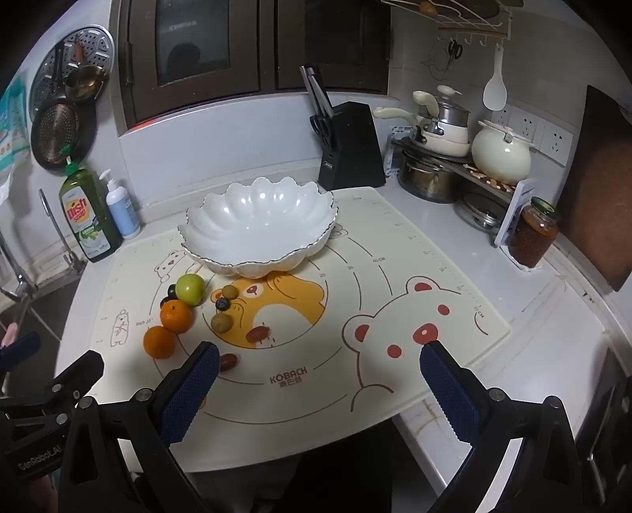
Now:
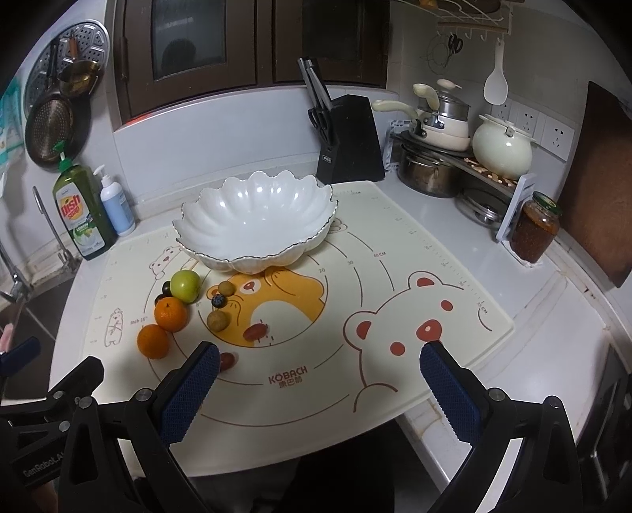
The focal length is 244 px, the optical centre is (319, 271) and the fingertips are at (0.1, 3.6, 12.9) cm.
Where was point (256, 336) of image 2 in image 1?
[258, 338]
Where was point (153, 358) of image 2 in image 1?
[158, 358]
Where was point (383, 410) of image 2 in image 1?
[379, 410]
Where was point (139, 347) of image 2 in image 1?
[145, 347]
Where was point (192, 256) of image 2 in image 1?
[197, 260]
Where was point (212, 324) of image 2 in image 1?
[216, 326]
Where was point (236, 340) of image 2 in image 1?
[239, 341]
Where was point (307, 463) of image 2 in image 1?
[307, 462]
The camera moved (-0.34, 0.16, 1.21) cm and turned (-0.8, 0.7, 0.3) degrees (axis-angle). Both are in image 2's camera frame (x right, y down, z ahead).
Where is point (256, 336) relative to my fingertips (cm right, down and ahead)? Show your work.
Match in image 1: (258, 338)
Lens distortion: small
Without the rotation = (258, 338) rotated by (0.8, -0.7, -0.3) degrees = (255, 335)
Parallax in x = 255 - 256 = -1 px, too small to triangulate
Estimated depth: about 28.5 cm
Right of the camera: about -7.7 cm
Down from the camera: about 8.0 cm
From the fingertips = (right, down, depth) - fingertips = (-7.7, 8.0, 28.5) - (0.1, 3.6, 12.9) = (-7.8, 4.4, 15.6) cm
Between the fingers? no
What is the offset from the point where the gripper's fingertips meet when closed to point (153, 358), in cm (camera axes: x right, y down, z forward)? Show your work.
Match in image 1: (158, 358)
Lens distortion: too large to triangulate
Estimated depth: about 24.7 cm
Right of the camera: about -21.5 cm
Down from the camera: about 11.3 cm
From the fingertips = (right, down, depth) - fingertips = (-21.5, 11.3, 24.7) - (0.1, 3.6, 12.9) = (-21.6, 7.7, 11.8) cm
Between the fingers? no
